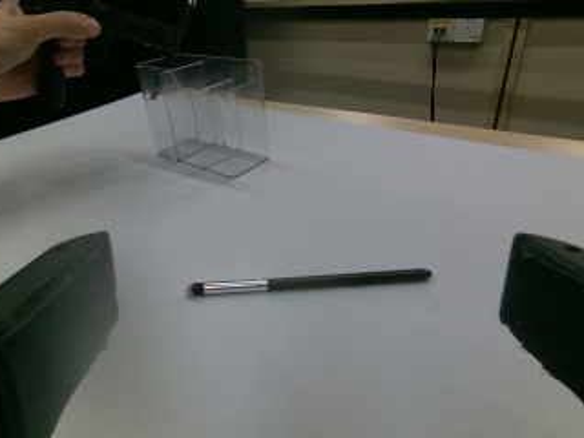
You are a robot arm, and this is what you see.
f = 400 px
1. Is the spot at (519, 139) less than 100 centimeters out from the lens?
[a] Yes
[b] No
a
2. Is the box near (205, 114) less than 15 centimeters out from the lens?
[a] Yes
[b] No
b
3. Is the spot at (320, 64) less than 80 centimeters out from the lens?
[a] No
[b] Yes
a
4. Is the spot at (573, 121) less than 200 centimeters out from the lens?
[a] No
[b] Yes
b
